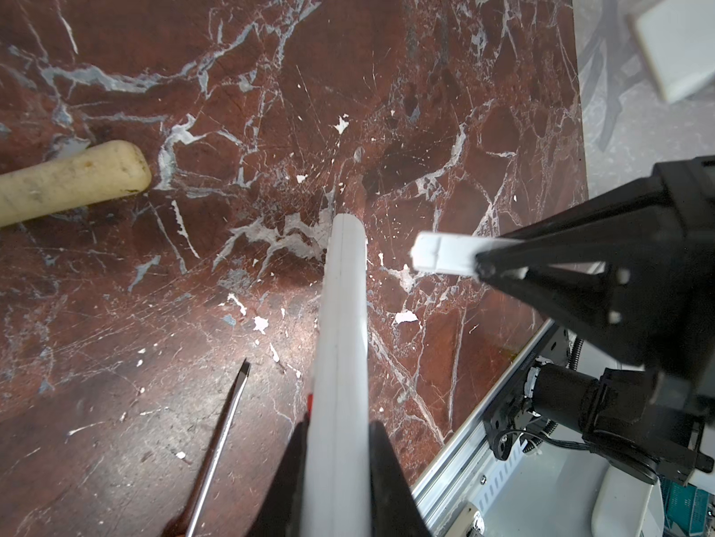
[request] I need the actual distance from the white cover seen at x=441, y=253 to the remote control seen at x=339, y=372, not the on-screen one. Roughly is fine.
[reply] ~120 mm
[request] How far back from the lens is the white cover seen at x=441, y=253? Roughly is fine.
[reply] ~191 mm
[request] Depth estimate for the remote control seen at x=339, y=372, please. Roughly is fine.
[reply] ~92 mm
[request] From where the camera sits, does the point at x=383, y=308 lie nearer than the point at x=311, y=444?
[reply] Nope
[request] What's the distance to the point at x=370, y=493 from the camera position? Roughly is fine.
[reply] ~66 mm
